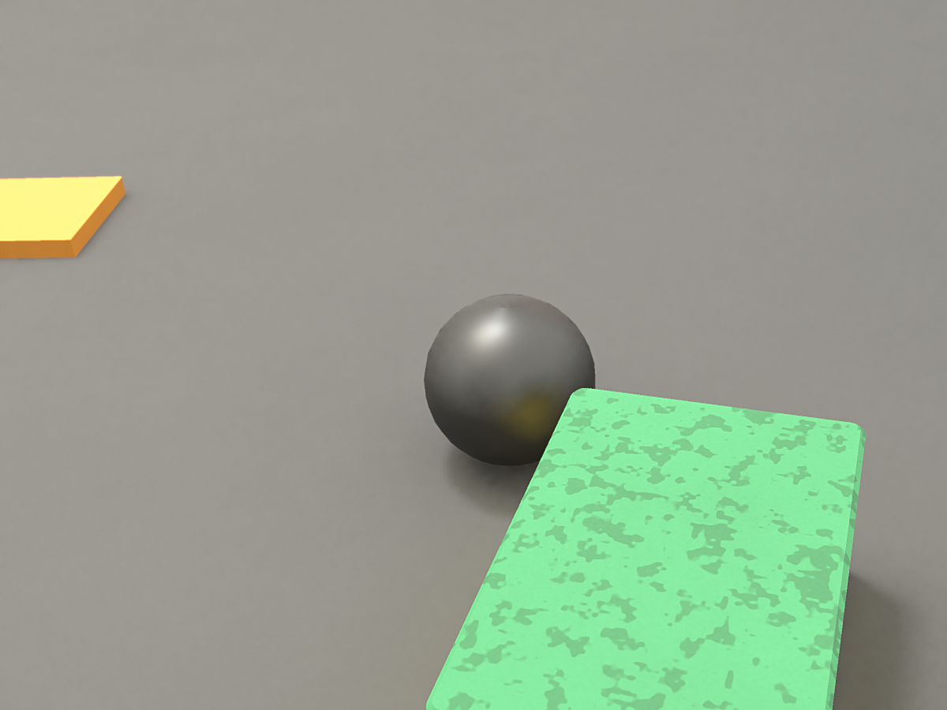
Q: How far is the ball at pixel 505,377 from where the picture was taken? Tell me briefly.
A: Roughly 26.3 centimeters.
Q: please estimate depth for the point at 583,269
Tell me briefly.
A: Looks like 36.6 centimeters.
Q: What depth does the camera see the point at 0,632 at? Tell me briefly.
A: 25.3 centimeters from the camera.
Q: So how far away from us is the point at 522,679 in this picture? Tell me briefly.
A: Roughly 18.4 centimeters.
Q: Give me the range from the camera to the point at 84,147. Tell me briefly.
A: Maybe 47.8 centimeters.
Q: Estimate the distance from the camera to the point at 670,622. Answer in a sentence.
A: That's 19.2 centimeters.
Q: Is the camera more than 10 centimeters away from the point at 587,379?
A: yes
